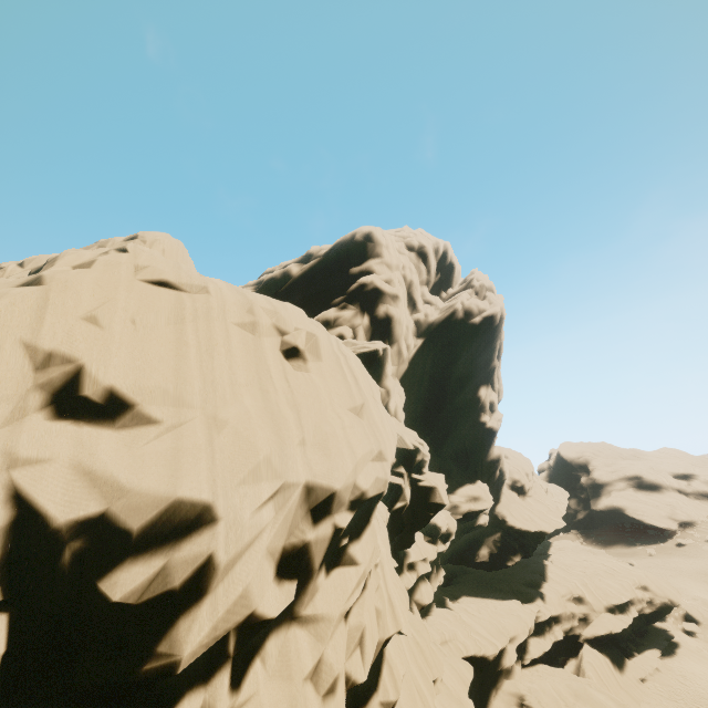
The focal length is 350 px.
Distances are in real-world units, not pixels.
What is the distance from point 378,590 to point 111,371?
8.72m

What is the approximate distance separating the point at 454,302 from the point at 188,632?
33168 mm

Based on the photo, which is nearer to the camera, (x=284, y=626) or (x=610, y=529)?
(x=284, y=626)

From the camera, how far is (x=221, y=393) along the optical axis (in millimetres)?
8906

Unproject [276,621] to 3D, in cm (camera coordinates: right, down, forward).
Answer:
(-162, 555, 735)

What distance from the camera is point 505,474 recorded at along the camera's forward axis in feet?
140

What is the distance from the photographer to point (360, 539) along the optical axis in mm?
9516

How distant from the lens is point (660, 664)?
34.1 meters

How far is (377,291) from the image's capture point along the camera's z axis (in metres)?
28.3

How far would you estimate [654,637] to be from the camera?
126ft

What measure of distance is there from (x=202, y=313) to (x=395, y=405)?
638 inches

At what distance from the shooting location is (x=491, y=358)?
131 ft

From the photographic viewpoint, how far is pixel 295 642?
290 inches

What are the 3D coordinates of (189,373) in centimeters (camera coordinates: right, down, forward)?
(-396, 47, 854)

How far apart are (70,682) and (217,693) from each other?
220 centimetres

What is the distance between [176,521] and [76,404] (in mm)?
3193

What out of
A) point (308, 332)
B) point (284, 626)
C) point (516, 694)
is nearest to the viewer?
point (284, 626)

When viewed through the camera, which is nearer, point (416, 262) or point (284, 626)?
point (284, 626)

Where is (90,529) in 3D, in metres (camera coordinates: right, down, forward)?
(-4.43, 2.95, 5.95)

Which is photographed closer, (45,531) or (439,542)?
(45,531)

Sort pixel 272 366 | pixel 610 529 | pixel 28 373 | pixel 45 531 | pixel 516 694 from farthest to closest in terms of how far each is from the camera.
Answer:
1. pixel 610 529
2. pixel 516 694
3. pixel 272 366
4. pixel 28 373
5. pixel 45 531

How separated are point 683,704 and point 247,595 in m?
45.3

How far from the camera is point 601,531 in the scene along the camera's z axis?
77.8 metres
